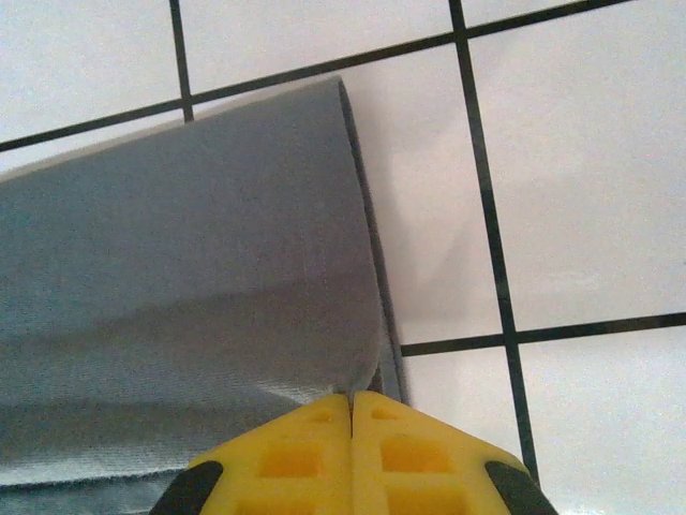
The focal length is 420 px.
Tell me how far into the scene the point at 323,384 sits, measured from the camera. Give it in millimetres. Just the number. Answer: 130
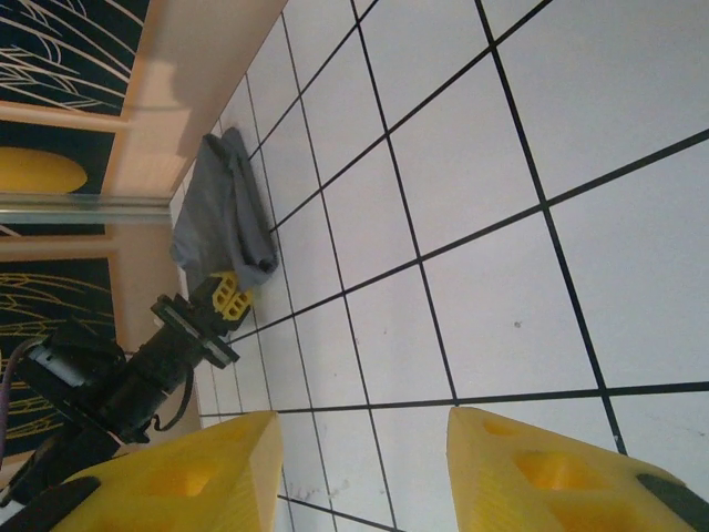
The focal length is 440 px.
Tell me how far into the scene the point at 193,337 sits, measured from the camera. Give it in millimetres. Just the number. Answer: 449
